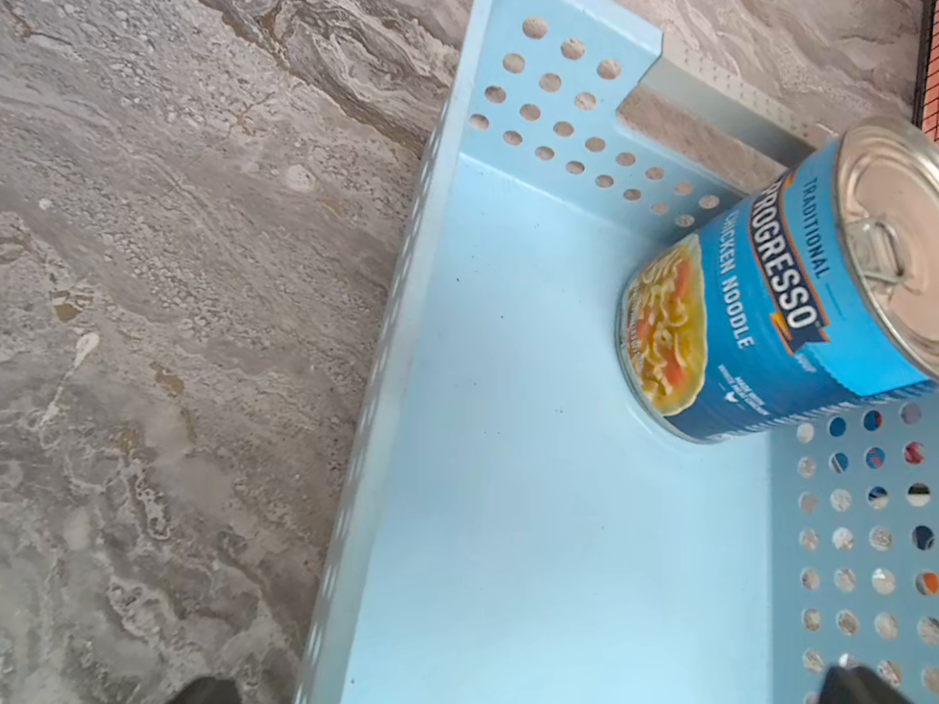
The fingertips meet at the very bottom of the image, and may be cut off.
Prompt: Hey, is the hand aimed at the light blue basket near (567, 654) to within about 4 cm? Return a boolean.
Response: False

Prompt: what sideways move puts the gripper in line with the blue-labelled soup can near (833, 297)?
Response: 8.7 cm to the right

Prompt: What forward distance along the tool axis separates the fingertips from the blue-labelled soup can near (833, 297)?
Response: 10.1 cm

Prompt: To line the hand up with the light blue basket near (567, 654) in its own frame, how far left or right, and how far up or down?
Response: 1.2 cm to the right, 10.3 cm down

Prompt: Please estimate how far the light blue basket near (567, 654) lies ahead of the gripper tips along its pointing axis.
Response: 8.5 cm

